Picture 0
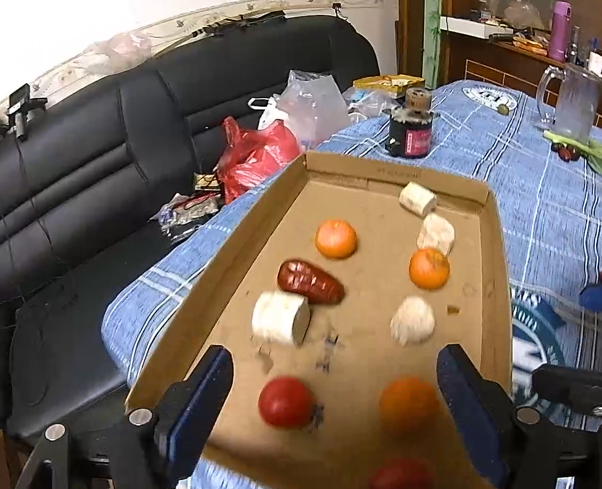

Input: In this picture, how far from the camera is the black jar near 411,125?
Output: 37.4cm.
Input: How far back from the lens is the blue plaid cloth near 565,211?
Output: 29.6cm.
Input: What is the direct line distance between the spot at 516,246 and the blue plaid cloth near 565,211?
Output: 11.3cm.
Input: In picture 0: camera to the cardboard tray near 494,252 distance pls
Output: 23.6cm.
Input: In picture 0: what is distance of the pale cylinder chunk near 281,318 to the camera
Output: 19.7cm.
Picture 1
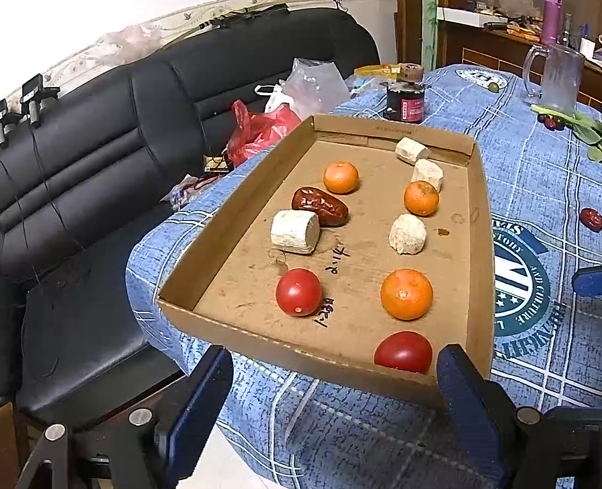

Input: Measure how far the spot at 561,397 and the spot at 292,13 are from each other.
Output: 145.4cm.
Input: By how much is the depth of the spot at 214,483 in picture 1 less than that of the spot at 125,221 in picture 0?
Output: 19.5cm.
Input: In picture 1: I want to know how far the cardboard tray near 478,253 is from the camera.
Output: 22.7cm.
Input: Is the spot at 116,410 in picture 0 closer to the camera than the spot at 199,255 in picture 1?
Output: No.
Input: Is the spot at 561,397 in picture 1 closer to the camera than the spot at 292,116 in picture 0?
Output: Yes.
